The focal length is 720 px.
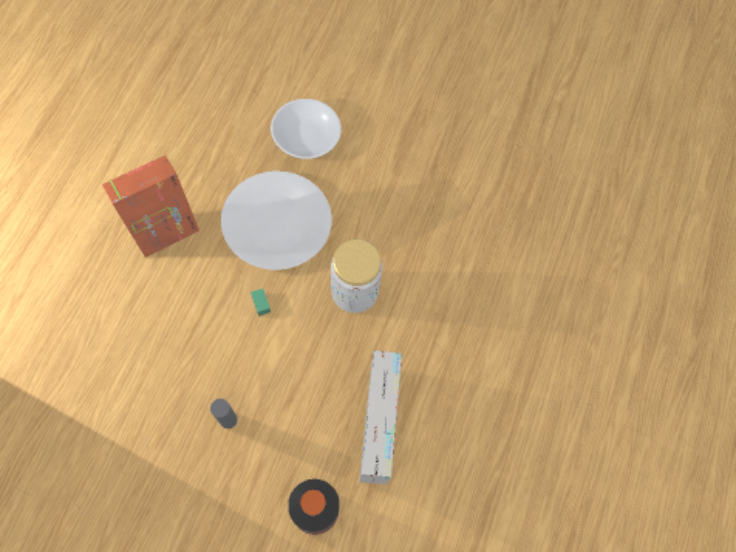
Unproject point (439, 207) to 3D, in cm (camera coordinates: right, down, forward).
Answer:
(11.9, -11.2, 118.9)

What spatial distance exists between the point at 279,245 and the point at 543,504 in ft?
1.843

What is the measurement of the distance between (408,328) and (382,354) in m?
0.122

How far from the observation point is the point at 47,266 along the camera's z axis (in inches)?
44.06

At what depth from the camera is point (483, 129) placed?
49.24 inches

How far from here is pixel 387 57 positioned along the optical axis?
1.298 metres

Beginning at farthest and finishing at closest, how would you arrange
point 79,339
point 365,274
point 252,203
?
point 252,203
point 79,339
point 365,274

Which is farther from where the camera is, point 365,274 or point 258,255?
point 258,255

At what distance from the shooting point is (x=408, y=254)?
3.787ft

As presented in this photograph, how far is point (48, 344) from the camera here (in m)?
1.073

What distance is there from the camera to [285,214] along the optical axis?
1167 millimetres

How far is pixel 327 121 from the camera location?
1228 millimetres

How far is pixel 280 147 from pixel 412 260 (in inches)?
11.12

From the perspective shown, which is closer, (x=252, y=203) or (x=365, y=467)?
(x=365, y=467)

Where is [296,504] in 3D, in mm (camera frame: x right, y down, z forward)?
(-91, 289, 897)

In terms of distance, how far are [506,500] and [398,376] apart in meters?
0.244

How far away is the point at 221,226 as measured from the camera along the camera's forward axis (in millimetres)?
1137
